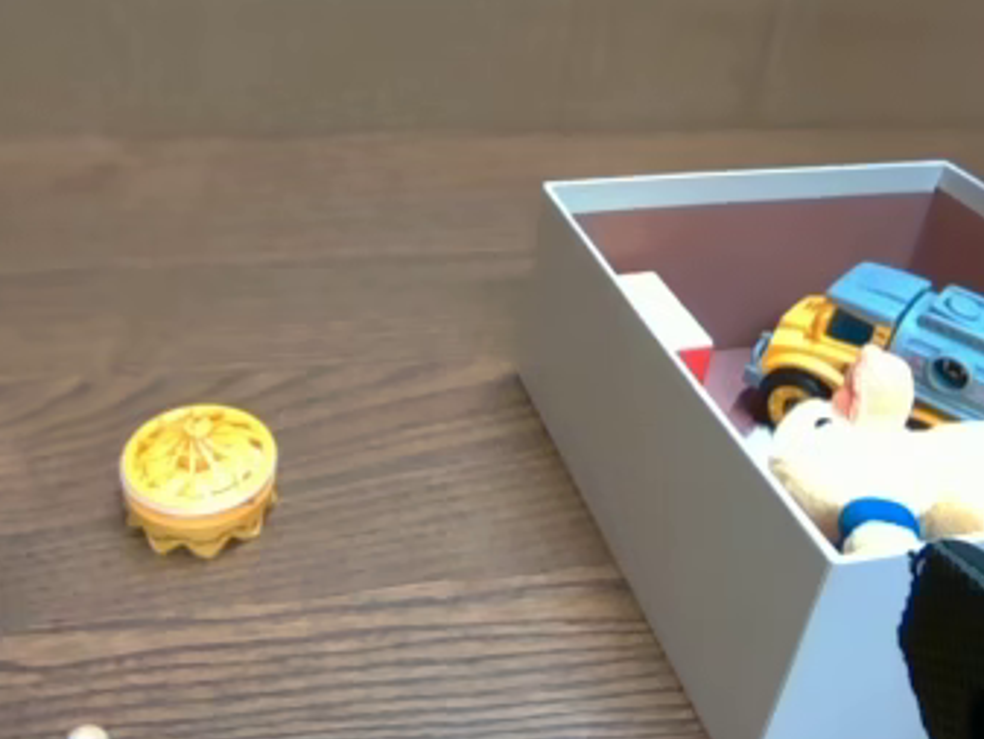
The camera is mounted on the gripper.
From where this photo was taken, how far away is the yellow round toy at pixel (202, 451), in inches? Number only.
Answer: 12.6
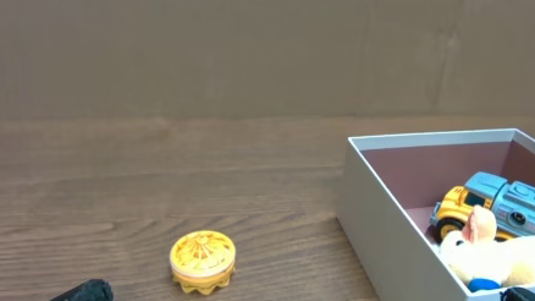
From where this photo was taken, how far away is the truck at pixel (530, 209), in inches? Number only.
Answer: 13.0
